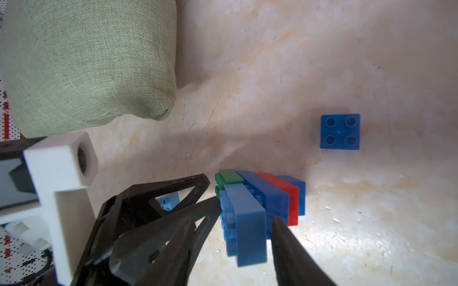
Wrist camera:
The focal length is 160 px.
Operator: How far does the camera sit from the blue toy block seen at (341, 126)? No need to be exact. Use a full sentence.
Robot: The blue toy block seen at (341, 126) lies at roughly 15 cm from the camera.
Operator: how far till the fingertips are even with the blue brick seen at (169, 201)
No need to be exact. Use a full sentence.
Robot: The approach-axis offset between the TCP and the blue brick seen at (169, 201) is 13 cm.
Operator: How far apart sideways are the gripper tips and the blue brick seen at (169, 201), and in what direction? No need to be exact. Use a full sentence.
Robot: Lining my fingers up with the blue brick seen at (169, 201) takes a sideways move of 10 cm to the left.
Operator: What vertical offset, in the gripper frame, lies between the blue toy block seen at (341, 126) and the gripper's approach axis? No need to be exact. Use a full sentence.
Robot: Looking through the wrist camera, the vertical separation between the gripper's forward line and the blue toy block seen at (341, 126) is 3 cm up.
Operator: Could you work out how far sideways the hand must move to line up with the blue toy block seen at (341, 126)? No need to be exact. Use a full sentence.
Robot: The lateral offset of the blue toy block seen at (341, 126) from the gripper fingertips is 11 cm to the right.
